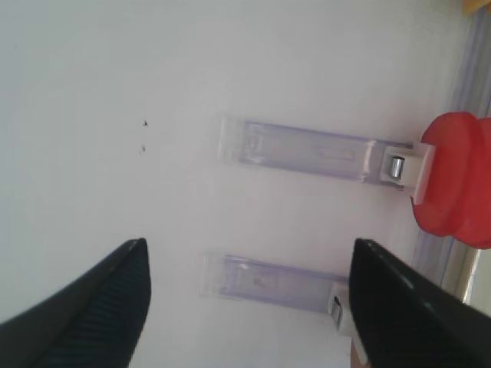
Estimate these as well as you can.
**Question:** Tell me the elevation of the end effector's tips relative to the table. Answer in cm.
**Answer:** 18.0 centimetres

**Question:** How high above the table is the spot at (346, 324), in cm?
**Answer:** 4.3 centimetres

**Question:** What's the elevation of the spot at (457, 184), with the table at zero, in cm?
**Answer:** 7.8 centimetres

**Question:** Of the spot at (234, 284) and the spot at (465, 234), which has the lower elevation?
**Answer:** The spot at (234, 284)

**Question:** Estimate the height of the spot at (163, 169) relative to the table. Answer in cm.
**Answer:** 0.0 centimetres

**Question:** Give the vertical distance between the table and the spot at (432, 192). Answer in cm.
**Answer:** 5.5 centimetres

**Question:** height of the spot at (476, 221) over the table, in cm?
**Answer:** 6.9 centimetres

